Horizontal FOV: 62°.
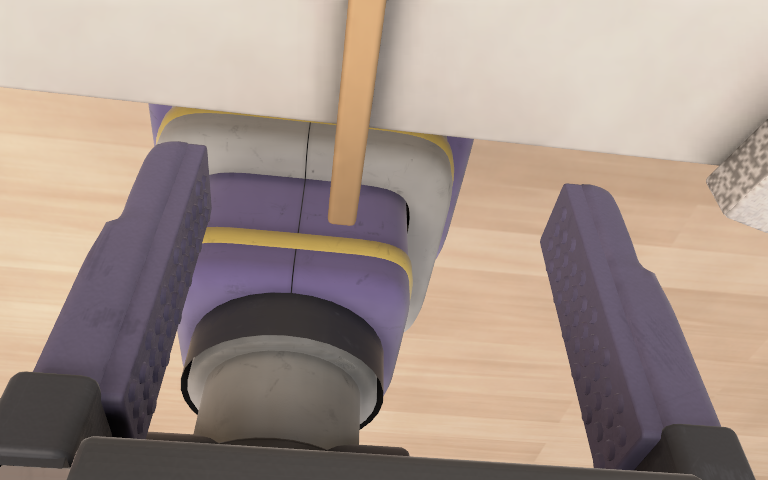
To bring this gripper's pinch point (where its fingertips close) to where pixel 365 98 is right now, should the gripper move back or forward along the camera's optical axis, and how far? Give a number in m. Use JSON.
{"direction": "forward", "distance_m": 0.060}

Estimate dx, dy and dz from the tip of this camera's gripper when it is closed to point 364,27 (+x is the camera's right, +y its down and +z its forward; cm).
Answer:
(-0.5, -4.8, 4.4)

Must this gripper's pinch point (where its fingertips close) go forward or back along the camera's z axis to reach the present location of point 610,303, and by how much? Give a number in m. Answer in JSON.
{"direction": "back", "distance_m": 0.025}

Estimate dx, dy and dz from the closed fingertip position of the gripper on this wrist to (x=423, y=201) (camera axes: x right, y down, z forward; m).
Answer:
(0.026, -0.017, 0.301)

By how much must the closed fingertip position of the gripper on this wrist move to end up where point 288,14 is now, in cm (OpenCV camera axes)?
(-2.7, -5.5, 5.2)

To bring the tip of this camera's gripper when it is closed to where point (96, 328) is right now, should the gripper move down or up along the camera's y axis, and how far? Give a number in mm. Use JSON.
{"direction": "down", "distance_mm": 21}

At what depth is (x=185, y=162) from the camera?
0.116m

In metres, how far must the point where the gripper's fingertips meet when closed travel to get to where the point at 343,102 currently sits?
0.070

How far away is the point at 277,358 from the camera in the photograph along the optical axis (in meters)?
0.350

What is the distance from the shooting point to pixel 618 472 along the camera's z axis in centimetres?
7.2

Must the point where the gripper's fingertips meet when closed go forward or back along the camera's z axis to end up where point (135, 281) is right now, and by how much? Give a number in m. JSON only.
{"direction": "back", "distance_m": 0.036}

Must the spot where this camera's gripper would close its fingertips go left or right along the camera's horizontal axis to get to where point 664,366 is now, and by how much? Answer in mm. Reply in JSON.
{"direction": "right", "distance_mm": 42}

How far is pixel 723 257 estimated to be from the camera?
4.441 ft

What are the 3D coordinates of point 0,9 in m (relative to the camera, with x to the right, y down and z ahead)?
(-0.108, -0.065, 0.181)

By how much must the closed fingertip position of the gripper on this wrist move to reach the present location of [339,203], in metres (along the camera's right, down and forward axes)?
(-0.015, -0.003, 0.089)

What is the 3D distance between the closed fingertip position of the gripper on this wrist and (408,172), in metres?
0.286

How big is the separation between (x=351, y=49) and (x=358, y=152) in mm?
36

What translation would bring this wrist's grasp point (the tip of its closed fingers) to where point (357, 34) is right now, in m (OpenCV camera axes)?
(-0.007, -0.047, 0.045)

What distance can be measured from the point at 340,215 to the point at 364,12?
74mm
